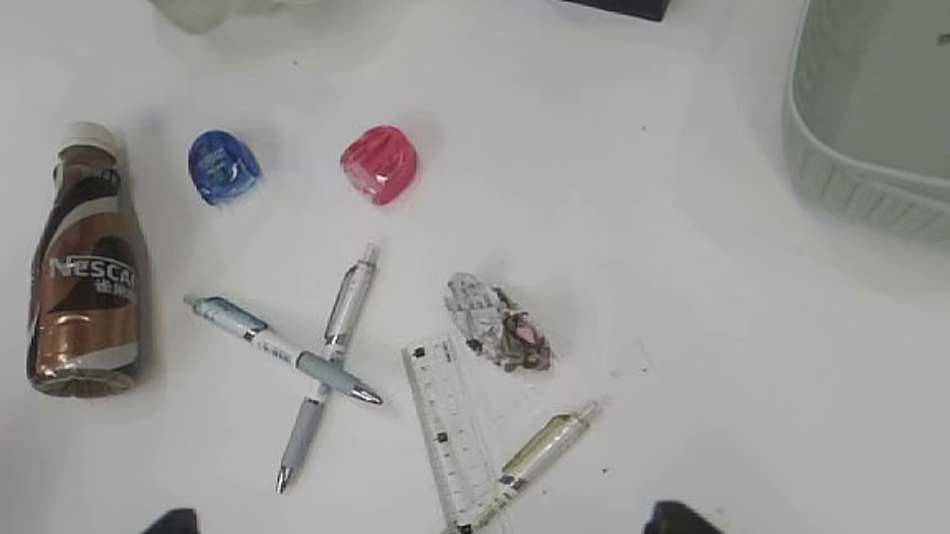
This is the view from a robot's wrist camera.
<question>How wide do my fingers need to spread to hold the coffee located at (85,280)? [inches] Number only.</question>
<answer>2.6</answer>
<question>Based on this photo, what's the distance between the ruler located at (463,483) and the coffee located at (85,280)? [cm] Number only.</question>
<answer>24.1</answer>
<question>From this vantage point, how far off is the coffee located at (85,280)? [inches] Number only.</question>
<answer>18.1</answer>
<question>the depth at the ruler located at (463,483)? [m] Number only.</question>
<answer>0.428</answer>
